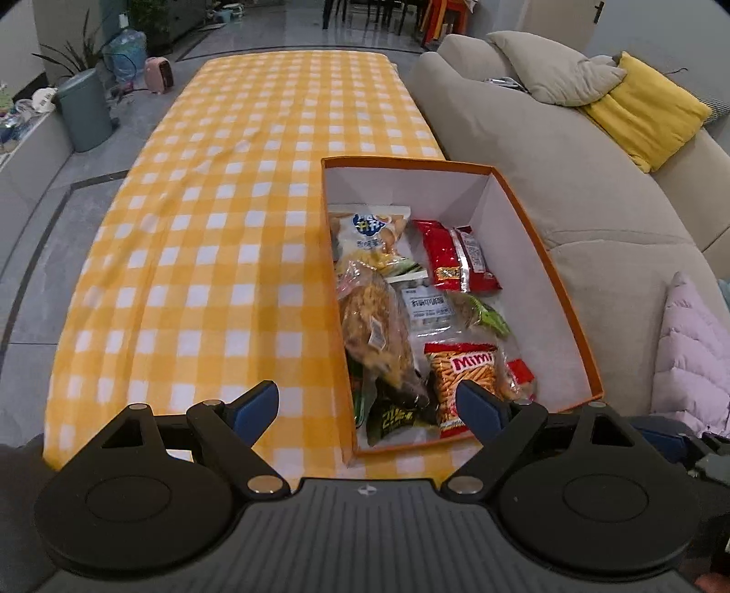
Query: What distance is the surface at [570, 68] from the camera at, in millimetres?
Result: 796 mm
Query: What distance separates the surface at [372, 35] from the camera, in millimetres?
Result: 2395 mm
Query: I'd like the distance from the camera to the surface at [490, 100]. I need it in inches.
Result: 31.0 in
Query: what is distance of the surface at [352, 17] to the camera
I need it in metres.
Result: 2.807 m
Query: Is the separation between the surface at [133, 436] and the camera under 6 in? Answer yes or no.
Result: Yes
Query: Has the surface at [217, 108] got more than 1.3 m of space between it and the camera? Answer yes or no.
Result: No
